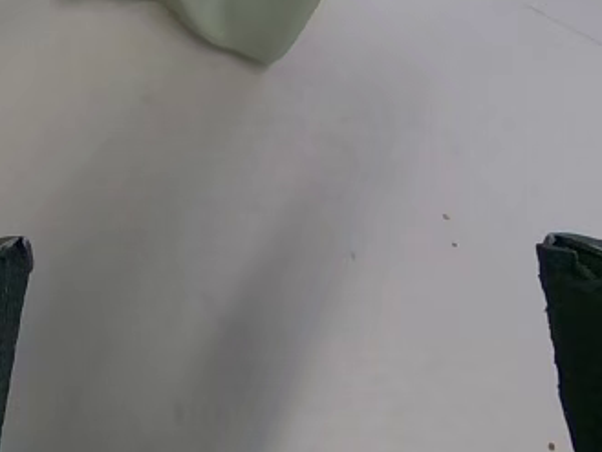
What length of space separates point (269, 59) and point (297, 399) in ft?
0.409

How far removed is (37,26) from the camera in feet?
0.805

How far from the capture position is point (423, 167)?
0.855ft

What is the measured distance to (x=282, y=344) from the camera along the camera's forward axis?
209 mm

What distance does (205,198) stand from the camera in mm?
229

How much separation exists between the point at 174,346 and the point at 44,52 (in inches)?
4.61

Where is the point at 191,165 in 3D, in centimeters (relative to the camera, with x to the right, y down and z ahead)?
(-3.6, -2.0, 23.5)

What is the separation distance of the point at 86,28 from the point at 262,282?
116 mm

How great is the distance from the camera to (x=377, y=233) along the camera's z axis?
240 millimetres

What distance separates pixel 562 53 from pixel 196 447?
23.4 centimetres

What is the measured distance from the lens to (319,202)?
24.1 centimetres

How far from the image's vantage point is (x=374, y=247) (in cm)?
23.6

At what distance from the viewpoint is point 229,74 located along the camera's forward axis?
0.261 metres

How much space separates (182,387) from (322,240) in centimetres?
6.8

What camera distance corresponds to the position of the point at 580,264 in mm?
94

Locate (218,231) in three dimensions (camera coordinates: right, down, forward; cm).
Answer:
(-2.6, 0.2, 22.3)

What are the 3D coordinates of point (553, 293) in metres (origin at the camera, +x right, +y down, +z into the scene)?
(0.033, 0.009, 0.101)

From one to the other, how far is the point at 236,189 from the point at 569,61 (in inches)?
6.72
